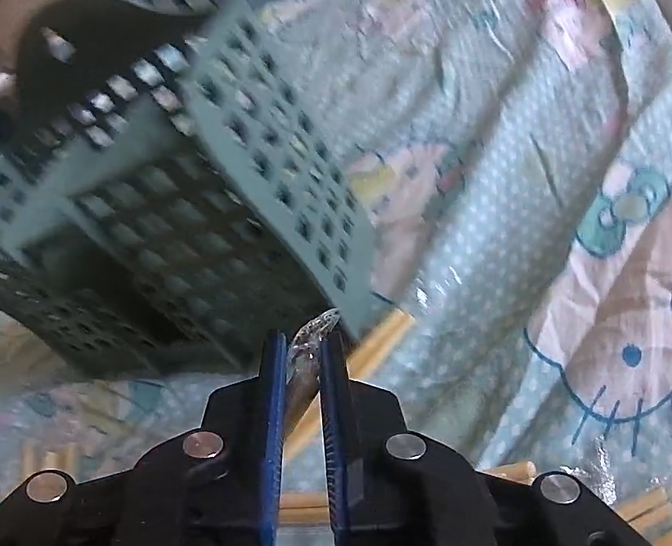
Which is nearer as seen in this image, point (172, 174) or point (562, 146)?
point (172, 174)

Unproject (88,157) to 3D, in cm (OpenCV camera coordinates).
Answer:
(-11.5, -5.2, 20.9)

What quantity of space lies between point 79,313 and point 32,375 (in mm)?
130

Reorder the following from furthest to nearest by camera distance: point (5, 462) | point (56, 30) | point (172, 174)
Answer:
point (5, 462), point (56, 30), point (172, 174)

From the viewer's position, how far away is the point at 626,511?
0.112 m

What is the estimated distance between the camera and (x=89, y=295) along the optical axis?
19.3 cm

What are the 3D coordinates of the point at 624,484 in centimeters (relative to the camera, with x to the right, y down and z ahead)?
(8.3, 6.2, 11.7)

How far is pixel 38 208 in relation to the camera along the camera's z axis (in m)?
0.181

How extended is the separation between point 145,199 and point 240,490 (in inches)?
3.89

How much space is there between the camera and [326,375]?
0.103 m

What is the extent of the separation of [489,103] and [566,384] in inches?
6.36

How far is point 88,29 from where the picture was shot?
170 mm

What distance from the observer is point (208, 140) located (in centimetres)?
12.0

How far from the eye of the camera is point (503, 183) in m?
0.206

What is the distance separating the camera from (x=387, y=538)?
6.9 cm

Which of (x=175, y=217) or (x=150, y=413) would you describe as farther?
(x=150, y=413)

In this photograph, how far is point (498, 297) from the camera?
0.175m

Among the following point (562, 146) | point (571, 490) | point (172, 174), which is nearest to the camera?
point (571, 490)

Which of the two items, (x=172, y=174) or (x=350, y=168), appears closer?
(x=172, y=174)

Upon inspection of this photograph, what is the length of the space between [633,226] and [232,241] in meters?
0.137

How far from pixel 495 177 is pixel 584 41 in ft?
0.391

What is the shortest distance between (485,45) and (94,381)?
30.3 cm

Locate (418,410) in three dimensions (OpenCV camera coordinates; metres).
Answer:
(0.028, 0.047, 0.164)
